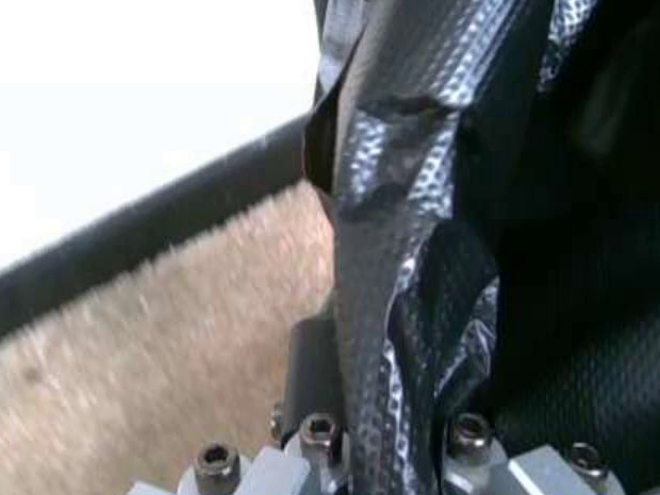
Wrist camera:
For this image, determine the depth of the spot at pixel x=32, y=274. Reply in plain English.
Answer:
In camera coordinates, the spot at pixel x=32, y=274 has a depth of 13.5 inches.
depth of the spot at pixel x=99, y=149
Reply in plain English.
Answer:
The spot at pixel x=99, y=149 lies at roughly 12.5 inches from the camera.
Depth to the spot at pixel x=82, y=451, please. Reply in plain English.
Answer:
Measured from the camera, the spot at pixel x=82, y=451 is 13.3 inches away.
Quick sanity check: the spot at pixel x=213, y=389 more than 28 inches out from the camera? (Y/N)
Answer:
N
At what distance from the camera does the spot at pixel x=276, y=358 appear? Reply in plain English.
Answer:
The image puts the spot at pixel x=276, y=358 at a depth of 15.0 inches.
what depth is the spot at pixel x=161, y=268 at
Reply in plain English.
Answer:
The spot at pixel x=161, y=268 appears at a camera distance of 15.8 inches.
What is the depth value of the spot at pixel x=53, y=270? Reply in plain English.
Answer:
In this image, the depth of the spot at pixel x=53, y=270 is roughly 13.9 inches.
